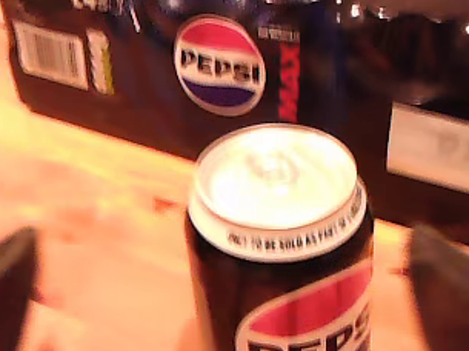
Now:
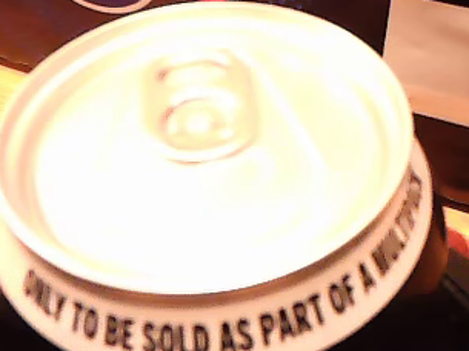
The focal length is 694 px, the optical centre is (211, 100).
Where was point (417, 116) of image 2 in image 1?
[408, 177]
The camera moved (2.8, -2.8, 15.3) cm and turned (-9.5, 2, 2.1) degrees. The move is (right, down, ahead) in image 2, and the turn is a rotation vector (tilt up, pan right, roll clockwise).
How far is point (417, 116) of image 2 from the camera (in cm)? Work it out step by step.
In image 1: (408, 177)
Lens distortion: small
With the camera's turn undone = (408, 177) rotated by (9.5, -2, -2.1) degrees = (382, 55)
Parallax in y = 55 - 116 = -61 px
Pixels from centre = 55 - 100 = -45 px
Depth = (focal length * move down - pixels from centre * move ahead) / parallax = (694 * (-2.8) - (-45) * 15.3) / (-61) = (-1943.2 - (-688.5)) / (-61) = -1254.7 / (-61) = 20.6 cm
